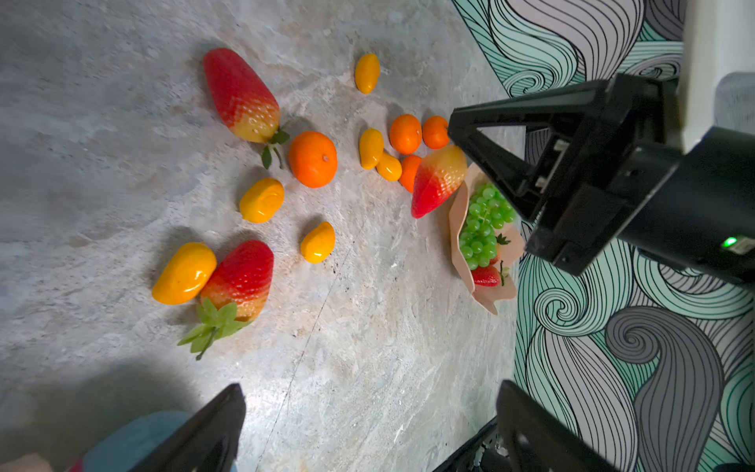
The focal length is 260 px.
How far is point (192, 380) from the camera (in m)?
0.181
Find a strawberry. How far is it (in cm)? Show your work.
Location: (435, 183)
Endpoints: (419, 165), (450, 196)
Apparent size = √((450 - 419)² + (196 - 165)²) = 44 px
True size ≈ 3.2 cm
Distance = focal length · true size / apparent size = 260 · 3.2 / 44 = 18.9 cm
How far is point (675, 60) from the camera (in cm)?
54.2
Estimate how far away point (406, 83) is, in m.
0.350
